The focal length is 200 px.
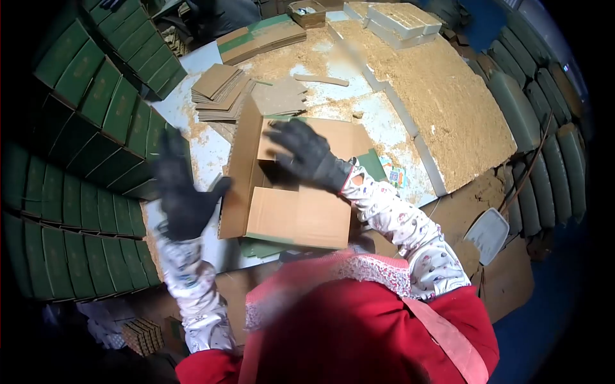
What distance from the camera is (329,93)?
0.719 m

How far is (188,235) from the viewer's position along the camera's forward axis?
0.677ft

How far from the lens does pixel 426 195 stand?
2.010ft

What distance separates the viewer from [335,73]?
742 millimetres

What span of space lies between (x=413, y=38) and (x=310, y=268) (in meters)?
1.072

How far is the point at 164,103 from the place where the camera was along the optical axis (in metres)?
0.777

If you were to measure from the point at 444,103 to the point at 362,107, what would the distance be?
38.5 cm

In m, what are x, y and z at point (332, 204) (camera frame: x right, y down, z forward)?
(0.056, 0.032, 0.352)

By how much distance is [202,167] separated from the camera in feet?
2.254

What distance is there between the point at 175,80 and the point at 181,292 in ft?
3.333

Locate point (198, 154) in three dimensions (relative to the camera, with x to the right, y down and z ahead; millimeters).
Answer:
(-409, -126, 700)

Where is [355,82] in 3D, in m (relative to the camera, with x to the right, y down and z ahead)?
(0.230, -0.440, 0.726)

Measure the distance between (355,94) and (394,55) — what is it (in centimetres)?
32.0

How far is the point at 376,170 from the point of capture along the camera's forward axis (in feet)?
1.810

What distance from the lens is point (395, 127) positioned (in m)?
0.677

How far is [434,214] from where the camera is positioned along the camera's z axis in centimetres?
137.7

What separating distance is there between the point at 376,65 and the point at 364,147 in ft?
1.386

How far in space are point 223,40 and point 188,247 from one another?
3.527 ft
